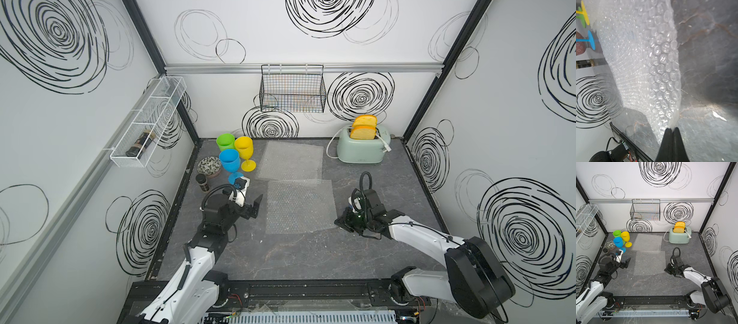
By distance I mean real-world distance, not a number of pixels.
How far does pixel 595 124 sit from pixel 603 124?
0.168 ft

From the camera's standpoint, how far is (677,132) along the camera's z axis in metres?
0.081

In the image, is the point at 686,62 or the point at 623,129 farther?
the point at 623,129

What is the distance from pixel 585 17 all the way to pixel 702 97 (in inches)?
20.15

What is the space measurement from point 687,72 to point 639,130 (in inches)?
10.80

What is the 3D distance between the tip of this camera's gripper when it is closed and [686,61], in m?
0.077

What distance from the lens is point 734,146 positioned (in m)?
0.090

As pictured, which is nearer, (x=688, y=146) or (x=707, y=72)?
(x=707, y=72)

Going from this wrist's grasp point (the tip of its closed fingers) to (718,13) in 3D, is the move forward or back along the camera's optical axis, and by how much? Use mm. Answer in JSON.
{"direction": "back", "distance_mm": 23}

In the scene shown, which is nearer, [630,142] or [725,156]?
[725,156]

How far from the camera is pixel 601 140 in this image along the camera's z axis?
0.700 metres

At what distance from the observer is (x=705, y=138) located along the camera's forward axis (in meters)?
0.117

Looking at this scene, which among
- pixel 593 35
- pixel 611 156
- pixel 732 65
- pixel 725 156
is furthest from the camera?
pixel 611 156

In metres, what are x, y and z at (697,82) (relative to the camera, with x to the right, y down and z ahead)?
(0.050, 0.001, 0.105)

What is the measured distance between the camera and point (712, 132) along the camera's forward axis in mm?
107

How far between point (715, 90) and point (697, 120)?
0.173ft

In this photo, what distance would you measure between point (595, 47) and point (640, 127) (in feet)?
1.171

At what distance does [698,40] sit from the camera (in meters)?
0.090

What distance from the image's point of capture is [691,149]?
5.71 inches

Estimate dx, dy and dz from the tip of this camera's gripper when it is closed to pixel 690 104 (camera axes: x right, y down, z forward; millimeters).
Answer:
(31, -20, 29)

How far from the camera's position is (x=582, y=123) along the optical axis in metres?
0.648

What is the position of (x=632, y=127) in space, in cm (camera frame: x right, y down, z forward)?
(-8.8, 16.3, 35.7)

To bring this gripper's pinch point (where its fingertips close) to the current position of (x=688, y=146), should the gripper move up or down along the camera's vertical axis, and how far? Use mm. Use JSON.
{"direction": "down", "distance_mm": 53}

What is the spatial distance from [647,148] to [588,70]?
62.2cm

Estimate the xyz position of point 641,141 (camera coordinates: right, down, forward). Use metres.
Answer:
(-0.050, 0.194, 0.325)

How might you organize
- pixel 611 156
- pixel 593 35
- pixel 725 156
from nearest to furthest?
pixel 725 156 < pixel 593 35 < pixel 611 156

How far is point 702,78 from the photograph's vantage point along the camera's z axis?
9.8cm
